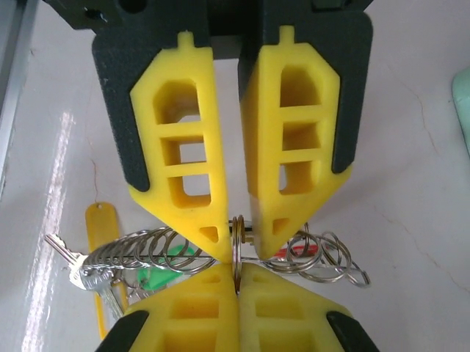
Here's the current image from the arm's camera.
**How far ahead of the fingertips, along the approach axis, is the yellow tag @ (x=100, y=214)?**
About 12.3 centimeters.

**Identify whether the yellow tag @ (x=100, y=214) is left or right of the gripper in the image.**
Left.

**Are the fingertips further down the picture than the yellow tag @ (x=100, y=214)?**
Yes.

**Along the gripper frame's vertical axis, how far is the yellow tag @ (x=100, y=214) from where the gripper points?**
Down by 5.9 centimeters.

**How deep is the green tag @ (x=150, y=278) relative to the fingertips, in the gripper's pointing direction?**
About 9.5 centimeters.

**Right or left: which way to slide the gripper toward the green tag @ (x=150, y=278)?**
Left.

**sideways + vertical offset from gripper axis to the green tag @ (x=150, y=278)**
Left by 6.7 centimeters and down by 10.0 centimeters.

